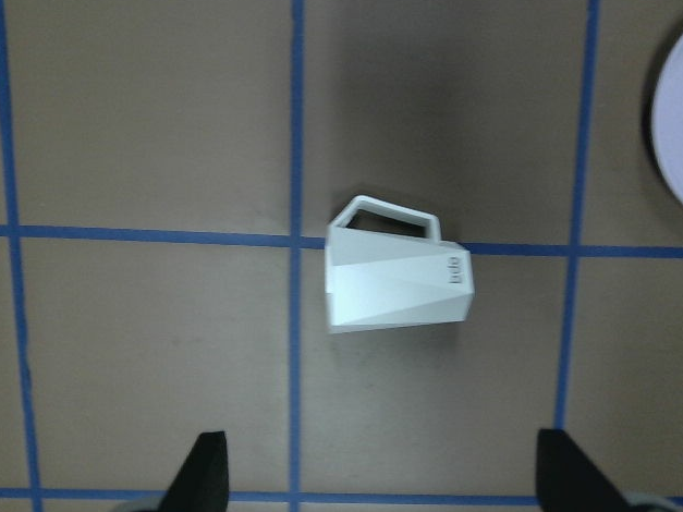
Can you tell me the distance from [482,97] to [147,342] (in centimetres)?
34.9

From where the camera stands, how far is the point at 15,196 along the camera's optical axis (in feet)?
1.362

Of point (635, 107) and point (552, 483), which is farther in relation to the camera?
point (635, 107)

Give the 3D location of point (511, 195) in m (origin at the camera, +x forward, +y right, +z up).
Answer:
(0.421, 0.143, 0.051)

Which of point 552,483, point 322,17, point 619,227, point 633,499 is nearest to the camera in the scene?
point 552,483

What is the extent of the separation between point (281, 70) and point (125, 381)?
0.297 metres

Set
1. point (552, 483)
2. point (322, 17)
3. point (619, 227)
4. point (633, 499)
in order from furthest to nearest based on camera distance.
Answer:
point (633, 499) > point (619, 227) > point (322, 17) > point (552, 483)

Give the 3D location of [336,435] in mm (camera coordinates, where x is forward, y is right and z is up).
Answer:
(455, -5, -162)

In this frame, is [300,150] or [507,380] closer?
[300,150]

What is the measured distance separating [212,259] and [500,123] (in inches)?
10.40

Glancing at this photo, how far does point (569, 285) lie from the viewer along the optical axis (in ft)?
1.425

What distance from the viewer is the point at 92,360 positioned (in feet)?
1.441

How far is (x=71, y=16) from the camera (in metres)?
0.393

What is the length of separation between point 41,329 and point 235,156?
22.5 cm

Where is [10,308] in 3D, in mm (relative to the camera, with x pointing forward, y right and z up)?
(431, -282, -45)

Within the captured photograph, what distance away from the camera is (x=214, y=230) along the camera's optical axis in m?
0.423

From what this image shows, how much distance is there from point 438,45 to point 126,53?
9.72 inches

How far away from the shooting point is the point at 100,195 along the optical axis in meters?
0.416

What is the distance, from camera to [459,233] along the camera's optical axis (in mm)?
426

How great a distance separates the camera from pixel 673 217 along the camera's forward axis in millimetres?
426

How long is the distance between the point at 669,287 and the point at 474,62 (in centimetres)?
25.8

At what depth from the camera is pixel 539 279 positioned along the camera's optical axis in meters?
0.433

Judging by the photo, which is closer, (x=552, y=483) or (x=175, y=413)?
(x=552, y=483)
